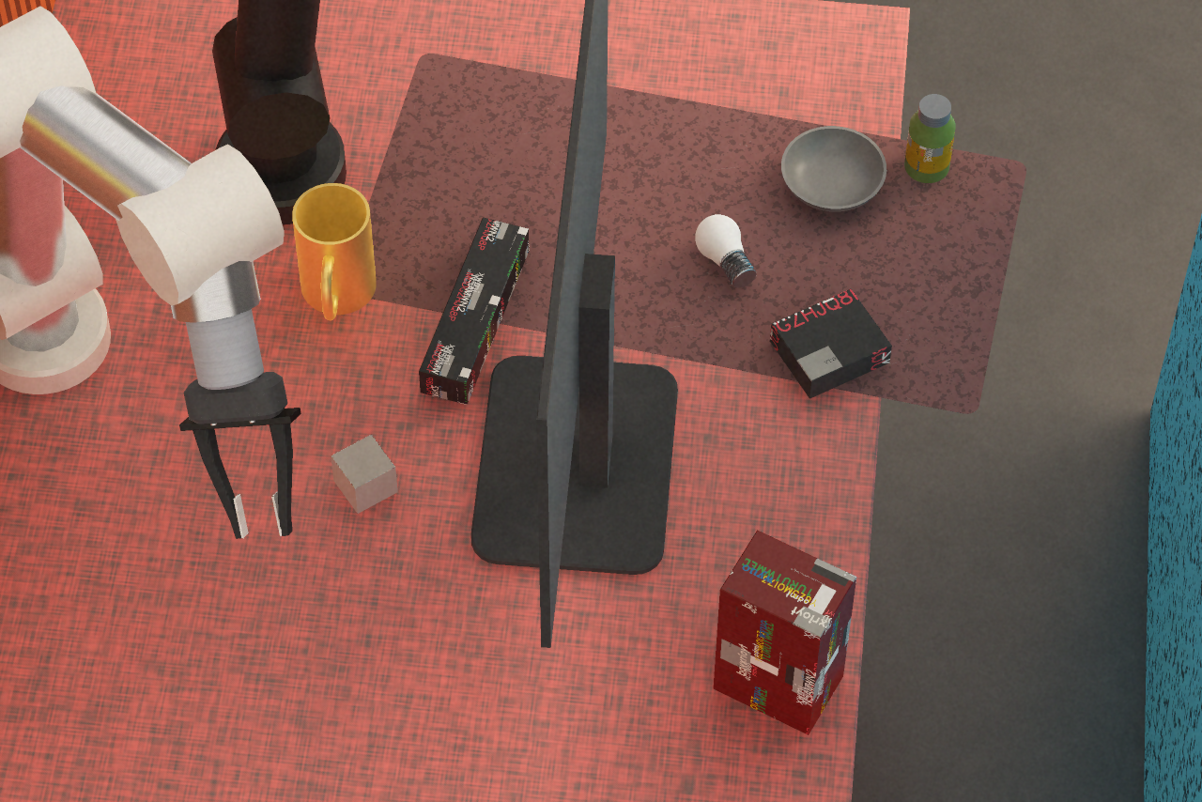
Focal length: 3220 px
What size is the mug along its longest edge?
(a) 0.12 metres
(b) 0.07 metres
(a)

Can you tell whether the mug is broader than 0.1 metres?
(a) Yes
(b) No
(b)

Estimate the box seen at <474, 311>'s real width, not how big it looks in the image.
(a) 0.02 metres
(b) 0.11 metres
(c) 0.25 metres
(d) 0.05 metres
(d)

How far do you reckon the mug seen at <334, 249> is from the box seen at <474, 311>?
(a) 0.07 metres
(b) 0.14 metres
(b)

Tell me how far into the scene the box seen at <474, 311> sits, measured from the camera.
(a) 2.93 metres
(b) 1.80 metres
(a)

From where this photo was taken, how far away is the mug?
(a) 2.89 metres
(b) 1.31 metres
(c) 1.95 metres
(a)

